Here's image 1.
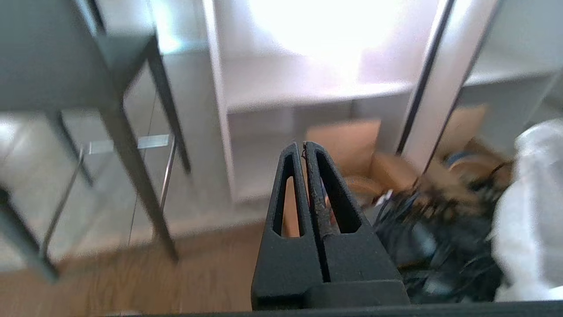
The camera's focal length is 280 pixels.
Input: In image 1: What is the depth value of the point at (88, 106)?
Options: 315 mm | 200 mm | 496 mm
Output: 496 mm
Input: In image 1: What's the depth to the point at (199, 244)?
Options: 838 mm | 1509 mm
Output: 838 mm
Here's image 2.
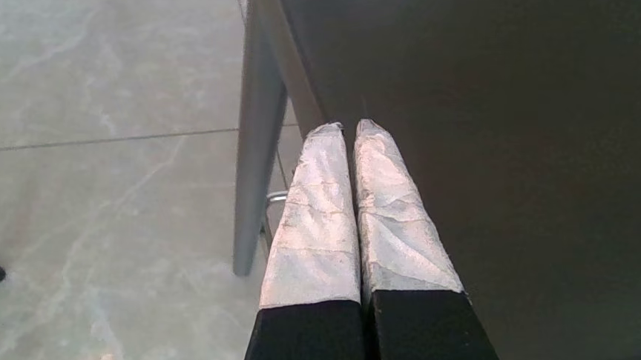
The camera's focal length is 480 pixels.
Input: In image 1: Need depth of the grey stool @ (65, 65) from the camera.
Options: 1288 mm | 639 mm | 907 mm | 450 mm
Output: 450 mm
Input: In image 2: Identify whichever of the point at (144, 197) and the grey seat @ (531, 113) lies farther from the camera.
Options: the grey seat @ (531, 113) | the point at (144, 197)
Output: the point at (144, 197)
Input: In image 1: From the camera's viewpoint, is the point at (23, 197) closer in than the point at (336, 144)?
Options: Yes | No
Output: No
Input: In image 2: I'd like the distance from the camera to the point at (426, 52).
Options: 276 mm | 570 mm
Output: 276 mm
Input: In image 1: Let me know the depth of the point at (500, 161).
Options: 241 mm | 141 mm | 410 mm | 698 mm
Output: 698 mm
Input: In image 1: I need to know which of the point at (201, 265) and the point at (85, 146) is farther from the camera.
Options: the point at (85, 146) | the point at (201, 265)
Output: the point at (85, 146)
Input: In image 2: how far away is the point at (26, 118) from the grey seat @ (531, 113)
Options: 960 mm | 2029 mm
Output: 960 mm
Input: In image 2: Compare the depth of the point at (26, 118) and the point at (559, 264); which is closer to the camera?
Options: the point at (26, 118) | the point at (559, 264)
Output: the point at (559, 264)
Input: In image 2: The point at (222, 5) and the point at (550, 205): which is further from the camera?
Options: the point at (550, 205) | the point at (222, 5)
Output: the point at (222, 5)
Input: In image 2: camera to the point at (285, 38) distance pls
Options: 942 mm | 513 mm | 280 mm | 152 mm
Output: 280 mm
